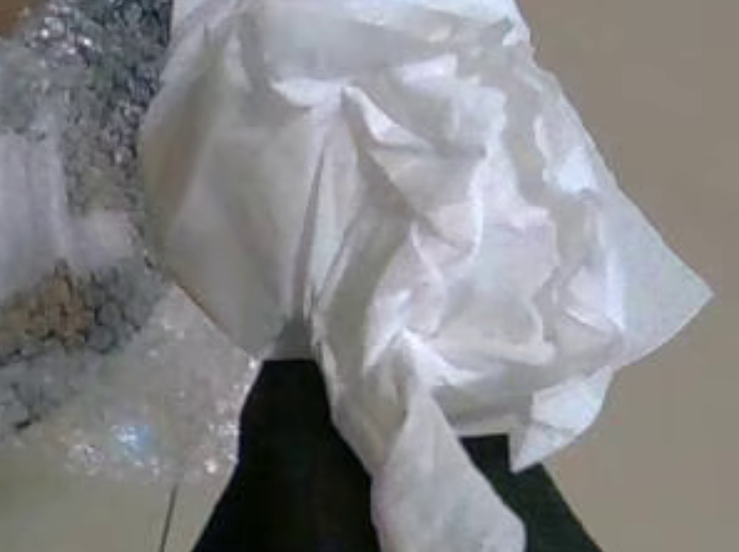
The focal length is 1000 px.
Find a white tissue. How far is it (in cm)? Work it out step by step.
Location: (389, 202)
Edge pixels: (249, 349), (594, 149)
Size in the image = √((594 − 249)² + (349 − 149)²) = 399 px
True size ≈ 3.7 cm
Depth = focal length × true size ÷ size in the image = 1000 × 3.7 ÷ 399 = 9.3 cm
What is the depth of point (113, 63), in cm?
32.1
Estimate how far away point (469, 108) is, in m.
0.09
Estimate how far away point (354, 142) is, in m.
0.09
